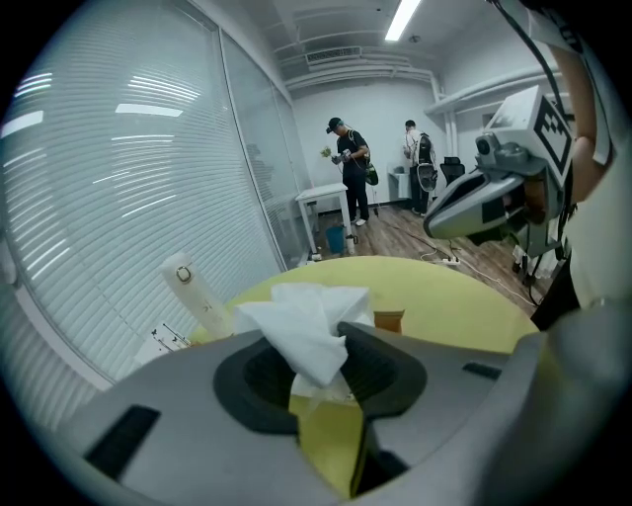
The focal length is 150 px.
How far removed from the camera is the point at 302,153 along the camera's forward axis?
236.9 centimetres

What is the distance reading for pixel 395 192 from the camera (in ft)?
9.171

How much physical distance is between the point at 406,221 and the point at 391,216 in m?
0.333

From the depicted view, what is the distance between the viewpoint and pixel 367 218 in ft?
8.094

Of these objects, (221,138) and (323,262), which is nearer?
(323,262)

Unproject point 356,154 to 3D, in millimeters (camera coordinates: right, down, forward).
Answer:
(536, -1280, 1716)

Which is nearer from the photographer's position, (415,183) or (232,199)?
(232,199)

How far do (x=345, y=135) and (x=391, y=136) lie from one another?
136.7 cm

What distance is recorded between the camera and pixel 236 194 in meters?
0.691

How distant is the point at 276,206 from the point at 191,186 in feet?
2.453

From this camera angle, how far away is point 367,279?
1.164 feet

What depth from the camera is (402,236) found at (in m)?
1.855

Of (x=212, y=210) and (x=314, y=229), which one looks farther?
(x=314, y=229)

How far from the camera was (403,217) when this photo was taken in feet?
7.643

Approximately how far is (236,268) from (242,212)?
301 mm

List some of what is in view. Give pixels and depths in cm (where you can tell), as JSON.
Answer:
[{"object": "tissue", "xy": [308, 321]}, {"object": "box", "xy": [389, 319], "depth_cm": 18.5}]

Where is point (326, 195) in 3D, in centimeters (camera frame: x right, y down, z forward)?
(10.6, -58.9, 148.0)

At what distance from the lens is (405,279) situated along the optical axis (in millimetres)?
321
